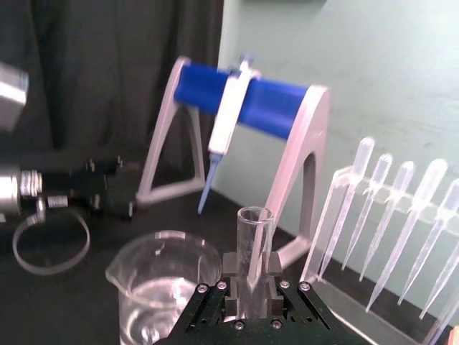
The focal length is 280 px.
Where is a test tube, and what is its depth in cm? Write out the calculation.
Position in the image: (254, 292)
Edges: (237, 262), (268, 263)
Apparent size = sqrt((268 - 237)^2 + (263 - 262)^2) = 31 px
Actual size ≈ 1.6 cm
Distance from the camera = focal length * actual size / apparent size = 280 * 1.6 / 31 = 14.5 cm
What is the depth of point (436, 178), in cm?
27.2
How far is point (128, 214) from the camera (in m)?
0.381
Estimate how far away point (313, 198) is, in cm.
43.0
